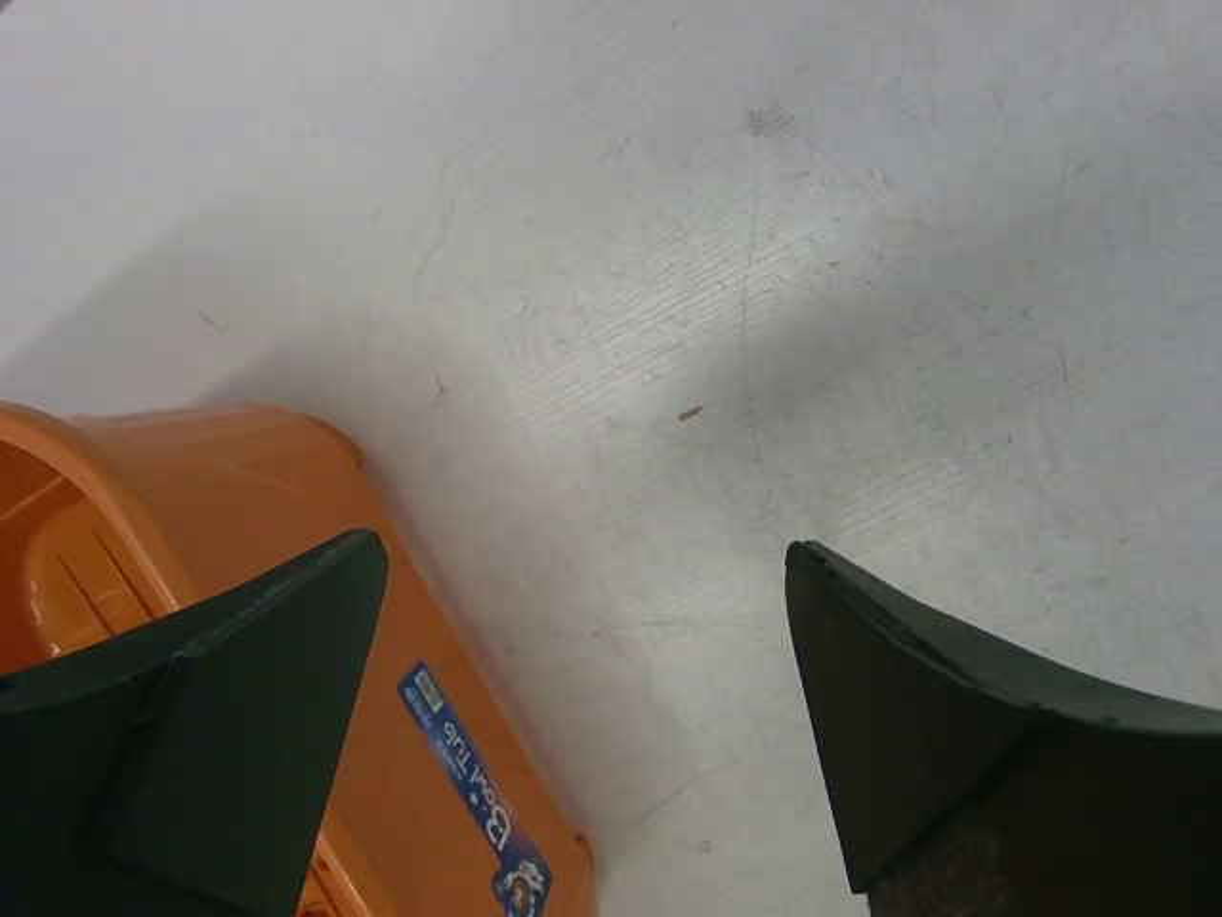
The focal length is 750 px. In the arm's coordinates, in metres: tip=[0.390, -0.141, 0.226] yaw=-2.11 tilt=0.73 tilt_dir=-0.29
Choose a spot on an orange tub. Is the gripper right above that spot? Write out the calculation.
Orange tub: pixel (134, 516)
Going straight down, the gripper lands at: (701, 424)
Error right in the image ≈ -0.151 m
Error up in the image ≈ -0.012 m
Image right, in the arm's axes = (cos(yaw), sin(yaw)) = (cos(-2.11), sin(-2.11)) = (-0.513, -0.858)
Image up, in the arm's axes = (-sin(yaw), cos(yaw)) = (0.858, -0.513)
Move = error right × image right + error up × image up = -0.151 × (-0.513, -0.858) + (-0.012) × (0.858, -0.513) = (0.067, 0.136) m
New position = tip + move = (0.390, -0.141) + (0.067, 0.136) = (0.457, -0.005) m
Length of the move = √(0.067² + 0.136²) = 0.152 m
Lined up (within 0.02 m)? 0.152 ≥ 0.02, so no
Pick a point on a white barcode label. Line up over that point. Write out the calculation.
White barcode label: pixel (426, 682)
Going straight down, the gripper lands at: (701, 424)
Error right in the image ≈ -0.109 m
Error up in the image ≈ -0.110 m
Image right, in the arm's axes = (cos(yaw), sin(yaw)) = (cos(-2.11), sin(-2.11)) = (-0.513, -0.858)
Image up, in the arm's axes = (-sin(yaw), cos(yaw)) = (0.858, -0.513)
Move = error right × image right + error up × image up = -0.109 × (-0.513, -0.858) + (-0.110) × (0.858, -0.513) = (-0.038, 0.150) m
New position = tip + move = (0.390, -0.141) + (-0.038, 0.150) = (0.352, 0.009) m
Length of the move = √((-0.038)² + 0.150²) = 0.155 m
Lined up before the move (within 0.02 m)? 0.155 ≥ 0.02, so no
